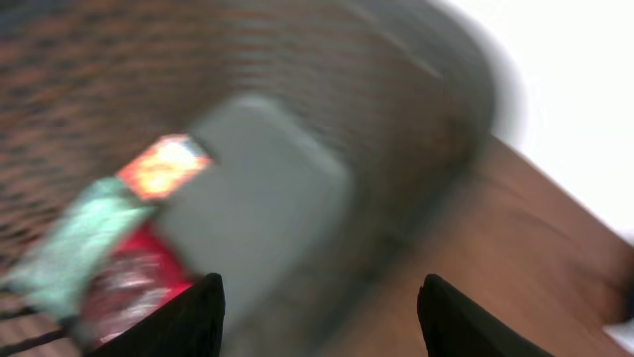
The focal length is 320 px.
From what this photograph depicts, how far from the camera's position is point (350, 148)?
0.39 metres

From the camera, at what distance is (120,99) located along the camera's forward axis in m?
0.29

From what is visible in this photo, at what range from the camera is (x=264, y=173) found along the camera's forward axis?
0.42 m

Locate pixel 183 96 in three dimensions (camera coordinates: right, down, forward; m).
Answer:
(-0.149, -0.090, 0.351)

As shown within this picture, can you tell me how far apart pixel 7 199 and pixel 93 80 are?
13.5 centimetres

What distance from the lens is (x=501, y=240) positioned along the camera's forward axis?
470mm

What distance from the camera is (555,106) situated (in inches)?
16.24

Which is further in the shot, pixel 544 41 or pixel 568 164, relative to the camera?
pixel 568 164

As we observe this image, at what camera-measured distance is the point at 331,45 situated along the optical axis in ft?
0.96

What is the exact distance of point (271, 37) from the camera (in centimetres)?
33.0

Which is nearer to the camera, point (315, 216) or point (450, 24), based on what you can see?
point (450, 24)

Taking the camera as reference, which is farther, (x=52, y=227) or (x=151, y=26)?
(x=52, y=227)

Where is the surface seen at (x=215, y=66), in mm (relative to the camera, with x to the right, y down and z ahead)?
(-114, -122, 351)

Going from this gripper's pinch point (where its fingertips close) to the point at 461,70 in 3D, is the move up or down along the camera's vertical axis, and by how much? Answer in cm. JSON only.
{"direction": "up", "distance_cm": 11.0}

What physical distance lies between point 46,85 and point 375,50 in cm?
24.6

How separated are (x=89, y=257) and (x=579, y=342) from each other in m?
0.62

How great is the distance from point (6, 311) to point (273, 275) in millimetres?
244

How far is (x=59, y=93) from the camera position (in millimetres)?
237

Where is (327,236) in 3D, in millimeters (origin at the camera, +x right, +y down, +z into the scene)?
(9, 72, 404)

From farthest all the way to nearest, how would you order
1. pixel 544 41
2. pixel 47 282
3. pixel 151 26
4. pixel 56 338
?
pixel 544 41 > pixel 47 282 > pixel 56 338 > pixel 151 26

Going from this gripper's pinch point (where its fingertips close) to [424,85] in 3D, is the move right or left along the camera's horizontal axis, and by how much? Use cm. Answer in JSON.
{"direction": "right", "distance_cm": 8.4}

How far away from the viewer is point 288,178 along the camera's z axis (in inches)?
16.76

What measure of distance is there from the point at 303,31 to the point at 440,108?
0.476 ft

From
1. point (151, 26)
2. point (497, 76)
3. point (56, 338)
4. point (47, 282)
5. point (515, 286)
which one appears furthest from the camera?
point (515, 286)

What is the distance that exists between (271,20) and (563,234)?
1.676 ft

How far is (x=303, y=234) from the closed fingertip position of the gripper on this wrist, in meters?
0.31

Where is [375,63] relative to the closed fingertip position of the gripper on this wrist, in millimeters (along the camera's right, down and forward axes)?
(49, -132, 180)
